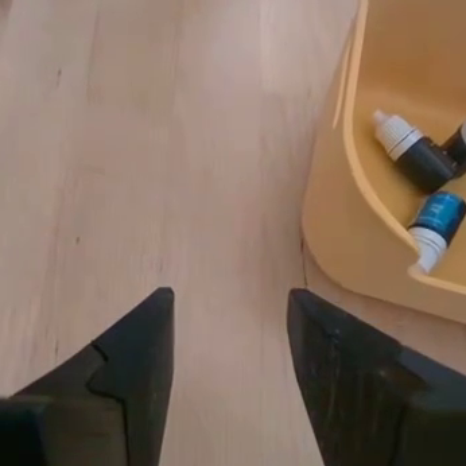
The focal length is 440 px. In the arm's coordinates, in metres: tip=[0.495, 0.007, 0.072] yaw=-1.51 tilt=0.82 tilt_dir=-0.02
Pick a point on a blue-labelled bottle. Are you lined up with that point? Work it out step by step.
Blue-labelled bottle: at (437, 218)
Spot straight below the gripper: (201, 368)
Gap right in the image ≈ 0.104 m
Gap up in the image ≈ 0.064 m
Image right, in the arm's axes = (cos(yaw), sin(yaw)) = (cos(-1.51), sin(-1.51)) = (0.061, -0.998)
Image up, in the arm's axes = (-sin(yaw), cos(yaw)) = (0.998, 0.061)
Move = gap right · image right + gap up · image up = 0.104 · (0.061, -0.998) + 0.064 · (0.998, 0.061) = (0.070, -0.100) m
Goal = tip + move = (0.495, 0.007) + (0.070, -0.100) = (0.565, -0.093) m
Length of the move = √(0.070² + (-0.100)²) = 0.122 m
Lined up (within 0.02 m)? 0.122 ≥ 0.02, so no
